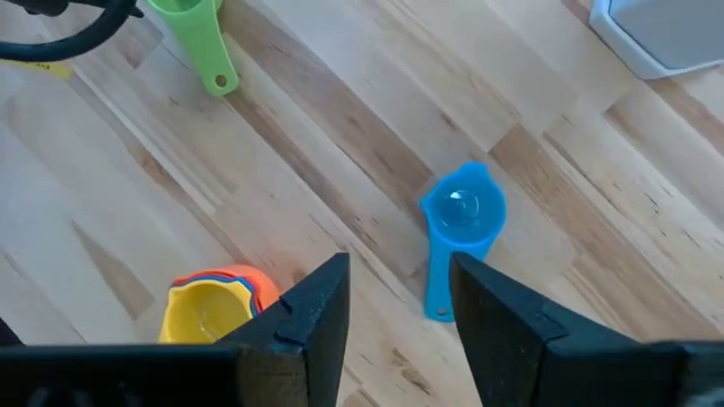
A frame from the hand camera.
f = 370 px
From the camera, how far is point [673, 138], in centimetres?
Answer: It's 30.5 centimetres away.
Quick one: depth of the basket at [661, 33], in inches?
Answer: The camera is 10.1 inches from the basket at [661, 33].
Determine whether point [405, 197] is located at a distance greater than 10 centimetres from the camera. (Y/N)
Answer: Y
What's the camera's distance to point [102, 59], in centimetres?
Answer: Roughly 35.1 centimetres from the viewpoint.
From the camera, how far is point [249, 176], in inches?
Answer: Around 13.3 inches.
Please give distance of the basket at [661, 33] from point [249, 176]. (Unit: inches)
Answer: Best guess: 13.4 inches.
